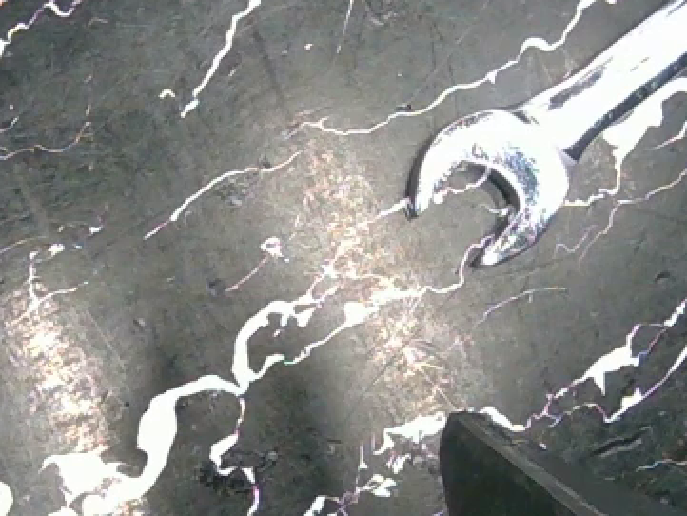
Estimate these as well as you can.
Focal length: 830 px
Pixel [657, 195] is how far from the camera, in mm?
267
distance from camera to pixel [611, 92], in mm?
266
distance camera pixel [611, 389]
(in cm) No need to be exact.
26
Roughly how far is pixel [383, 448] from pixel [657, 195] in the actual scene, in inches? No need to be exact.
4
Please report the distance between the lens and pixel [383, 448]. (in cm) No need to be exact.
25
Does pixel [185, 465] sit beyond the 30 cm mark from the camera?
no
